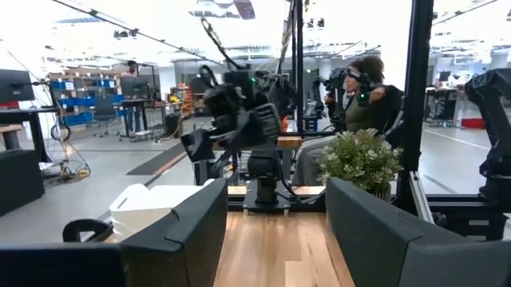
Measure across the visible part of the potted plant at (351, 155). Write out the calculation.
True size ≈ 15.2 cm
Edge pixels: (325, 148), (398, 170)
Size in pixels = sqrt((398 - 325)^2 + (170 - 148)^2) = 76 px
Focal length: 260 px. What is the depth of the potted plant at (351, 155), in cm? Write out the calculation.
Distance from the camera = focal length * true size / size in pixels = 260 * 15.2 / 76 = 52.0 cm
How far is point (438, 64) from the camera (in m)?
4.774
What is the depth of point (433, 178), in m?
2.774
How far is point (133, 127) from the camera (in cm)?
533.3
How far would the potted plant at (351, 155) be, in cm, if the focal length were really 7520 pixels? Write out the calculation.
Distance from the camera = focal length * true size / size in pixels = 7520 * 15.2 / 76 = 1504.0 cm
